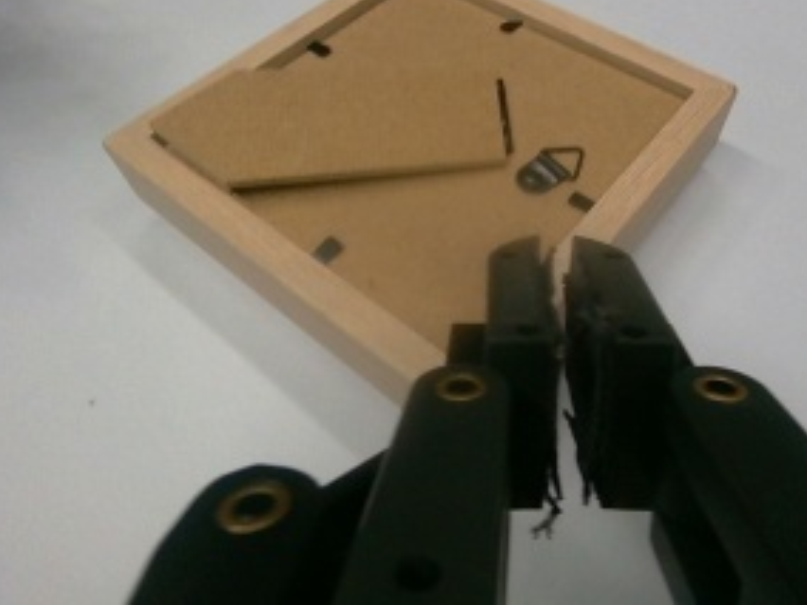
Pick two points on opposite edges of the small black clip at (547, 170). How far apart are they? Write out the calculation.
Physical span ≈ 1.5 cm
Opposite edges: (521, 170), (581, 170)
Span in the image = 581 - 521 = 60 px
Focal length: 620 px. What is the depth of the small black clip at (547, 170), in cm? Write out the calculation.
Depth = focal length · physical span / span in the image = 620 · 1.5 / 60 = 15.5 cm
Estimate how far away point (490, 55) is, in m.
0.182
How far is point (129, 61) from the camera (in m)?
0.224
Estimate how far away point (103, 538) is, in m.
0.130
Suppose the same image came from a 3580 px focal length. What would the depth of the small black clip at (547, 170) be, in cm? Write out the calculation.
Depth = focal length · physical span / span in the image = 3580 · 1.5 / 60 = 89.5 cm
